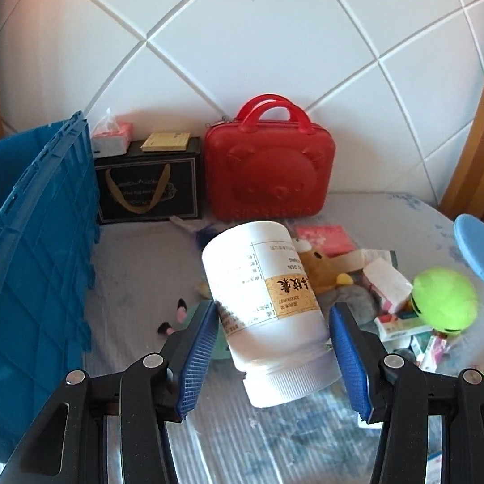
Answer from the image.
Which is the narrower of the two in the real world, the green toy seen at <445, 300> or the white bottle?
=> the white bottle
Tell me the move, in the camera's own directions (left/right, up/down, forward/back), that brings the green toy seen at <445, 300> to where the blue crate seen at <45, 266> is.
=> left: 52.0 cm, up: 7.0 cm, back: 14.6 cm
Which direction, right or left, would a robot push the white bottle to get it to the blue crate seen at <45, 266>?
=> left
With the camera as the reference point, is the green toy closer or farther than the white bottle?
=> farther
